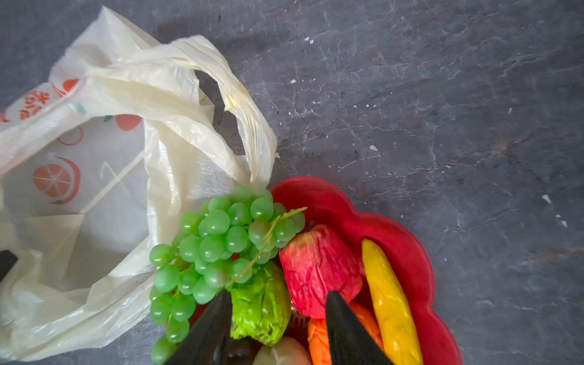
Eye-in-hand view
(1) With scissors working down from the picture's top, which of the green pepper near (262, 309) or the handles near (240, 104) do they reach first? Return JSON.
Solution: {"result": "the handles"}
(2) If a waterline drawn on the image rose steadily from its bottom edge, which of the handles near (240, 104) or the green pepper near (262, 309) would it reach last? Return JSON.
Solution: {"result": "the handles"}
